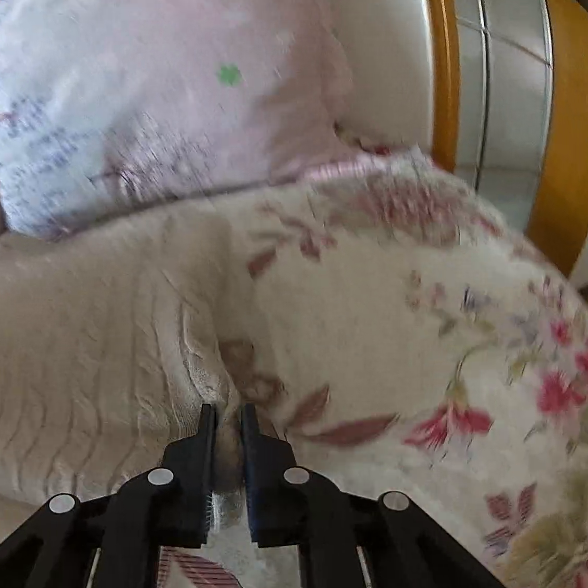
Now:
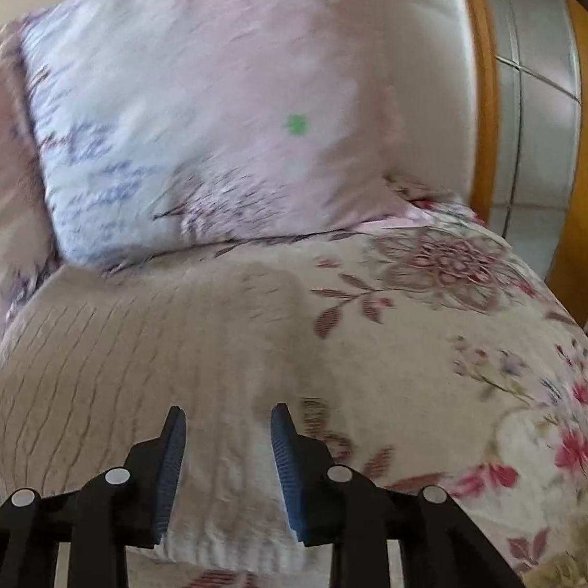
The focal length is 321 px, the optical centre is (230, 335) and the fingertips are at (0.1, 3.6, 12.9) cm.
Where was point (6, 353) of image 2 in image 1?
out of view
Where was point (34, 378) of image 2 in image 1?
out of view
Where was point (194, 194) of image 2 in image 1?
[128, 152]
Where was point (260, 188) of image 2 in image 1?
[195, 141]
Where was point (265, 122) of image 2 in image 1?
[195, 76]
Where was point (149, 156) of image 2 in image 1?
[84, 121]
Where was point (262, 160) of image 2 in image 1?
[194, 113]
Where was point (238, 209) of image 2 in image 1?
[174, 164]
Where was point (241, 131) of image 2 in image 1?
[171, 86]
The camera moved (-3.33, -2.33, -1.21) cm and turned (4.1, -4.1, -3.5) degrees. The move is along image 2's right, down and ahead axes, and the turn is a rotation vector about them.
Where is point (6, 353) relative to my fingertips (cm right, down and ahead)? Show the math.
Same point in image 1: out of view, so can't triangulate
Depth ≈ 20.0 cm
Right of the camera ≈ -17.0 cm
Down from the camera ≈ 1.4 cm
From the fingertips = (right, down, depth) - fingertips = (-17.0, 1.4, 20.0) - (0.1, 3.6, 12.9) = (-17.1, -2.2, 7.1) cm
Would the fingertips close on that exact spot? no
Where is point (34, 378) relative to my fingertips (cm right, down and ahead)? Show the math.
Same point in image 1: out of view, so can't triangulate
Depth ≈ 18.3 cm
Right of the camera ≈ -13.1 cm
Down from the camera ≈ 2.9 cm
From the fingertips = (right, down, depth) - fingertips = (-13.1, 2.9, 18.3) - (0.1, 3.6, 12.9) = (-13.2, -0.7, 5.4) cm
Would the fingertips close on that exact spot? no
